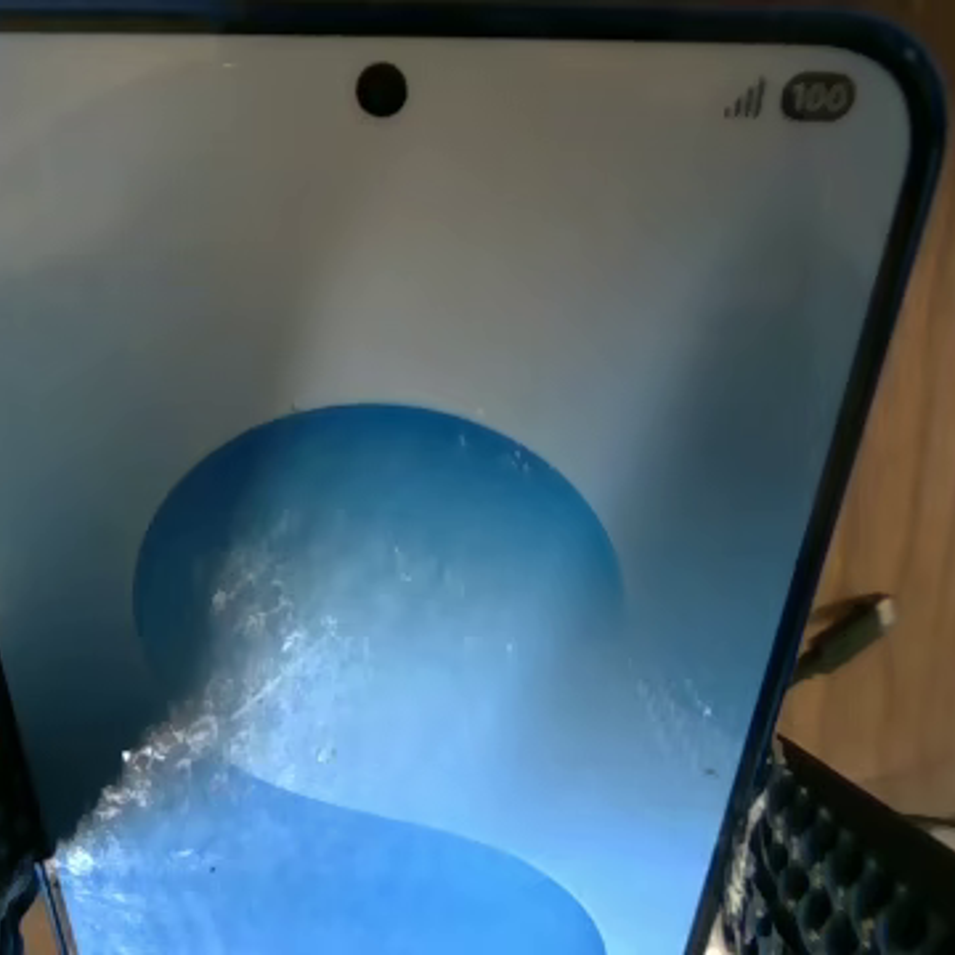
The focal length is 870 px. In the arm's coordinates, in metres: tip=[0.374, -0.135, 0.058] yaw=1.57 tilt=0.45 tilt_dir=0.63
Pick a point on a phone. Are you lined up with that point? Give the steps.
Phone: at (388, 293)
Going straight down, the gripper lands at: (378, 782)
Error right in the image ≈ 0.005 m
Error up in the image ≈ 0.054 m
Image right, in the arm's axes = (cos(yaw), sin(yaw)) = (cos(1.57), sin(1.57)) = (0.001, 1.000)
Image up, in the arm's axes = (-sin(yaw), cos(yaw)) = (-1.000, 0.001)
Move = error right × image right + error up × image up = 0.005 × (0.001, 1.000) + 0.054 × (-1.000, 0.001) = (-0.054, 0.005) m
New position = tip + move = (0.374, -0.135) + (-0.054, 0.005) = (0.320, -0.130) m
Length of the move = √((-0.054)² + 0.005²) = 0.054 m
Lined up (within 0.02 m)? 0.054 ≥ 0.02, so no
